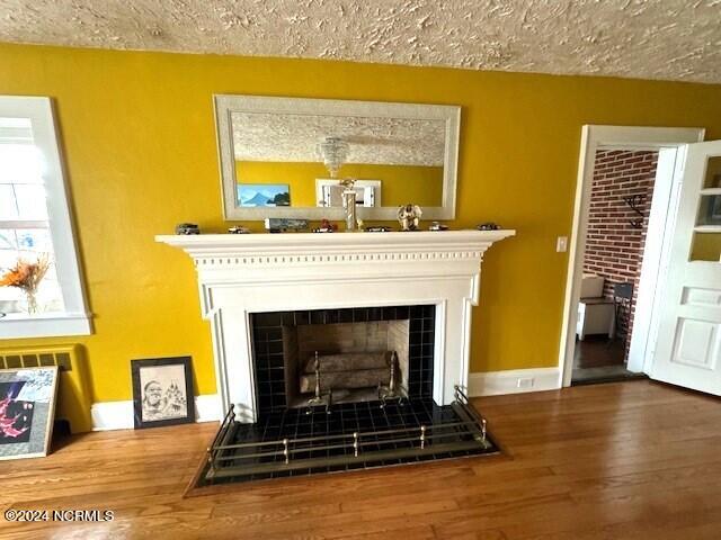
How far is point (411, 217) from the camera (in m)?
1.883
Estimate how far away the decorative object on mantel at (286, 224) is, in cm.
178.7
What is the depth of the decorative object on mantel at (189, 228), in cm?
166.8
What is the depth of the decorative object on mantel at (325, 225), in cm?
180.7
